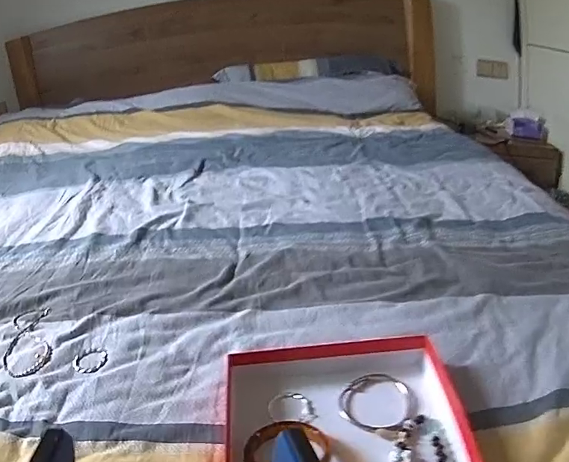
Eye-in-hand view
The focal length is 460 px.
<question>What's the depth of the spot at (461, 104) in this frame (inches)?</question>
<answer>79.5 in</answer>
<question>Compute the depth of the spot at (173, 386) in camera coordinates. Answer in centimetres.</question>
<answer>44.2 cm</answer>
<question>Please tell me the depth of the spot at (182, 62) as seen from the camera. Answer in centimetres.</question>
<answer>184.1 cm</answer>
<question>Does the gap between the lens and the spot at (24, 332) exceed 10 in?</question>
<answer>yes</answer>
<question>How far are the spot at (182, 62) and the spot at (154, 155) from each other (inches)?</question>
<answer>30.7 in</answer>
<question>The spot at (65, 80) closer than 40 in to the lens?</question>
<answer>no</answer>
